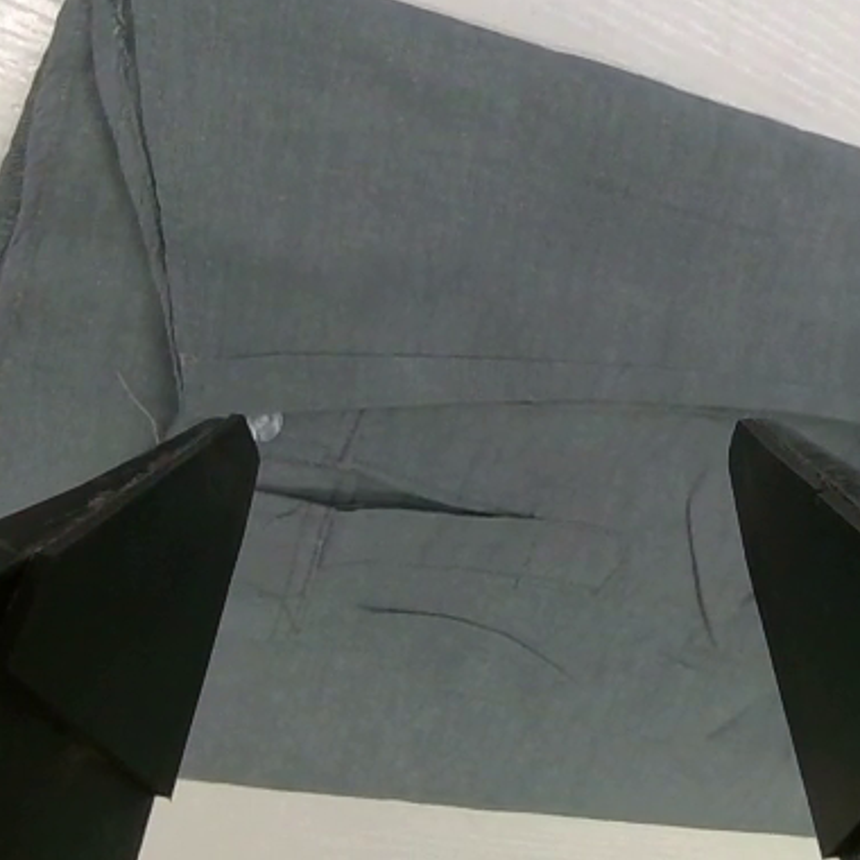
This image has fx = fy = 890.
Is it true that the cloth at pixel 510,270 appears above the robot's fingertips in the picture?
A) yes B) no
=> A
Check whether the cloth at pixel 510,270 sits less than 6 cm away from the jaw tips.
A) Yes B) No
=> B
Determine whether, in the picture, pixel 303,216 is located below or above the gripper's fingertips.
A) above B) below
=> A
